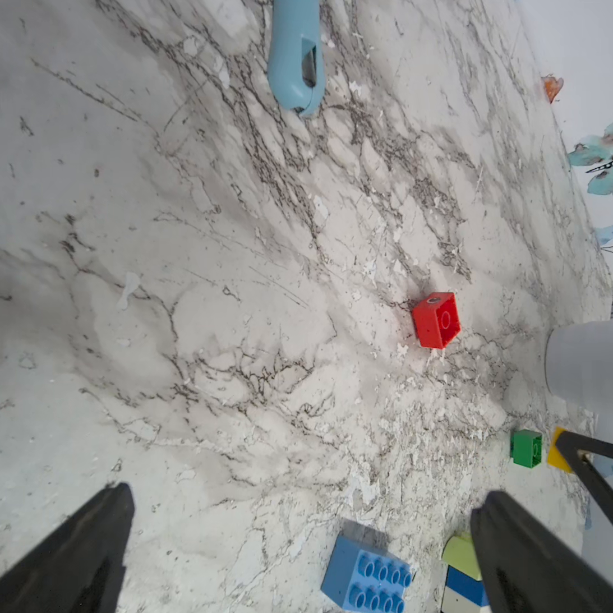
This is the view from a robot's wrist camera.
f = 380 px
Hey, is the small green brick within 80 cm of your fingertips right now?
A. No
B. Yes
B
